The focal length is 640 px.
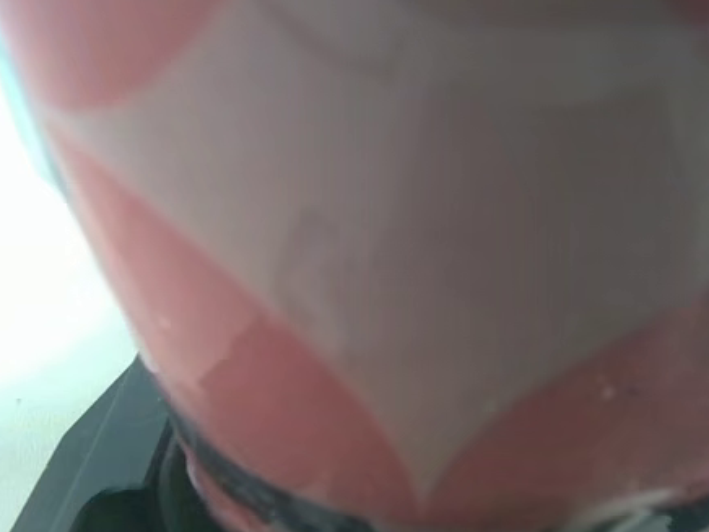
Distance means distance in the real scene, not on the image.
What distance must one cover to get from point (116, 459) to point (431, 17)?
5.0 cm

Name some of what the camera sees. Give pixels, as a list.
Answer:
- tube wall (412, 215)

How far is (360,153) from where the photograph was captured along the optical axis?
0.044 metres

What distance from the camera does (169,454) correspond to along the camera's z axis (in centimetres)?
6.4

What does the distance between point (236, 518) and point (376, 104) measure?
0.042 meters

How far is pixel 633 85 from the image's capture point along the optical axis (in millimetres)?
41

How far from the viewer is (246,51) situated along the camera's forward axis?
0.044 metres

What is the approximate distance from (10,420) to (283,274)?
8.3cm

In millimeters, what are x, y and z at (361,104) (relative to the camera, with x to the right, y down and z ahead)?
(1, -11, 43)

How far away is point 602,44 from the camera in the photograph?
0.130ft

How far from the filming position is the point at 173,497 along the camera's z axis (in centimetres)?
6.3

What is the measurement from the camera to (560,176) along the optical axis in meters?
0.043

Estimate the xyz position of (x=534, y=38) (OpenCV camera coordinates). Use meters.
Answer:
(0.011, -0.014, 0.040)

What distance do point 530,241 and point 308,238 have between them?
16 mm

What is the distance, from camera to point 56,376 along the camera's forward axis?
0.379ft
